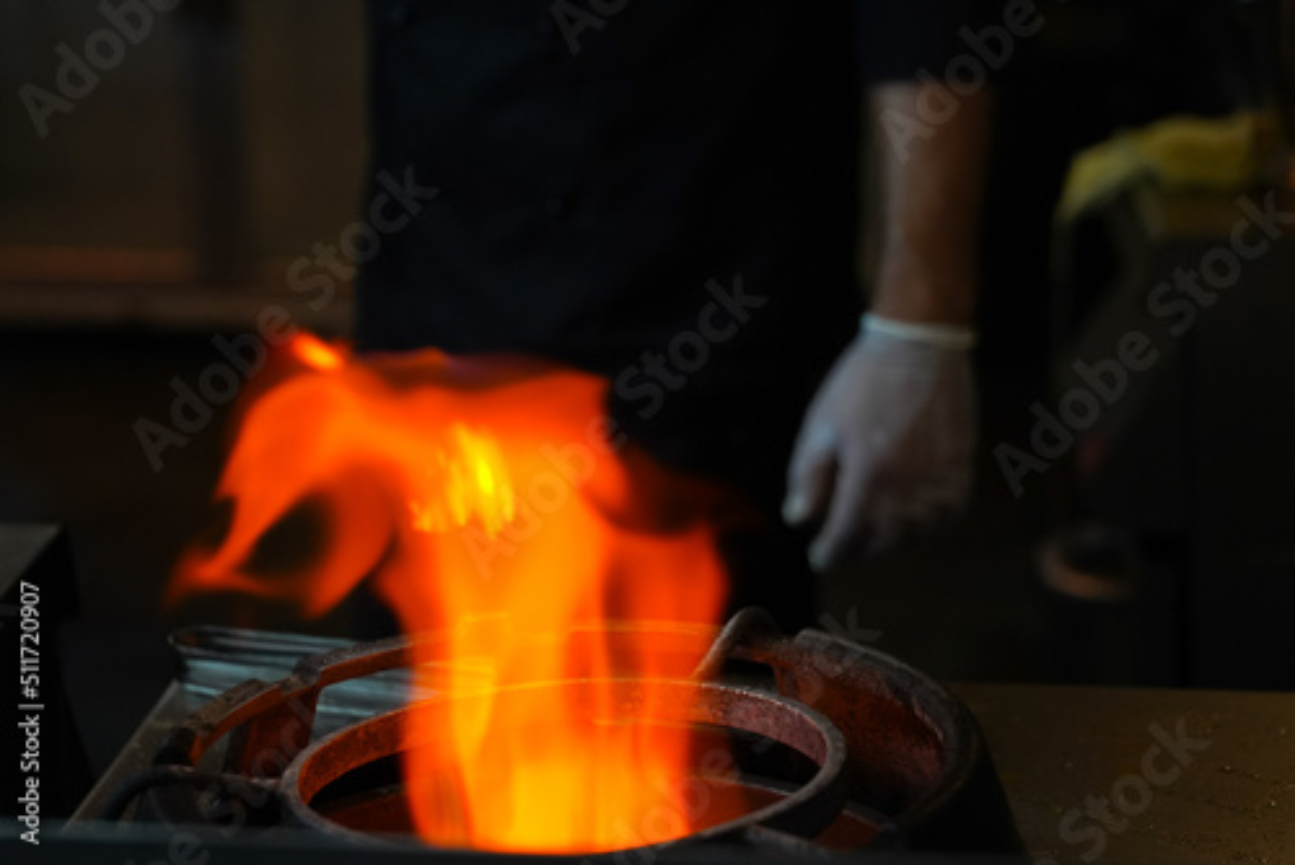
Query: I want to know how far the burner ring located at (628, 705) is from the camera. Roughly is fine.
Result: 1.5 m
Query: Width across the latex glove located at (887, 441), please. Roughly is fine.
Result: 0.1 m
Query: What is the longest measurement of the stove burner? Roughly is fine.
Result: 0.4 m
